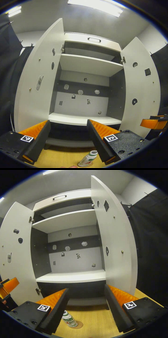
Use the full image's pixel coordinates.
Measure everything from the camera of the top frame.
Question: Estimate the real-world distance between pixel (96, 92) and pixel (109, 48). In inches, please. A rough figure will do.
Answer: Approximately 18 in.

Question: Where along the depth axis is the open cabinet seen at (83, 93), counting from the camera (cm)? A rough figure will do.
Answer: Approximately 67 cm.

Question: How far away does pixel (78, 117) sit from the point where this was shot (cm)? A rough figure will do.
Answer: Approximately 52 cm.

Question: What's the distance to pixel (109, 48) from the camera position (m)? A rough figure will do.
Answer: Approximately 0.52 m.

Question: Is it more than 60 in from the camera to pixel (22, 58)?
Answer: No.

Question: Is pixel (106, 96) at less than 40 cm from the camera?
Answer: No.

